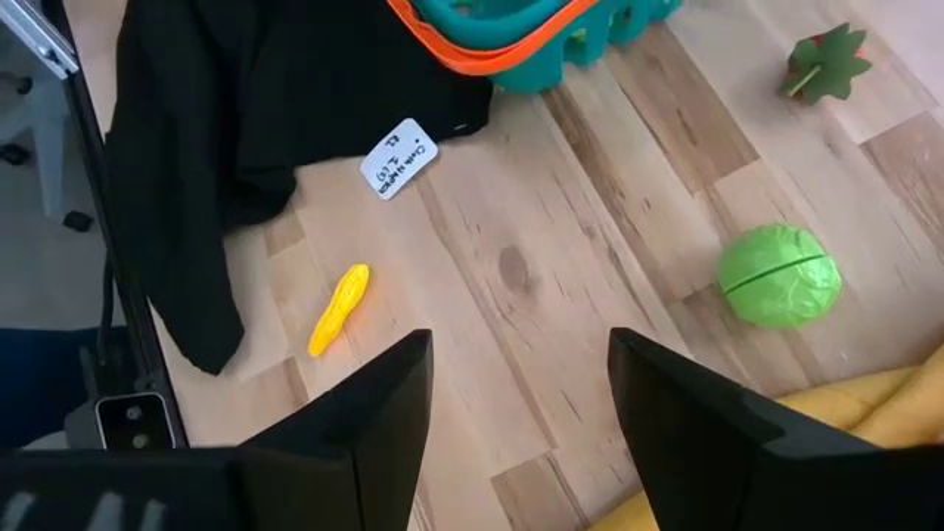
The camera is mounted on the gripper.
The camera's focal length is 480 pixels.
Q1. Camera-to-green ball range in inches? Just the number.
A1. 8.6

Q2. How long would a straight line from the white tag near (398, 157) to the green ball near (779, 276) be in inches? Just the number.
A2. 9.0

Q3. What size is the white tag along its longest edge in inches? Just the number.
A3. 2.0

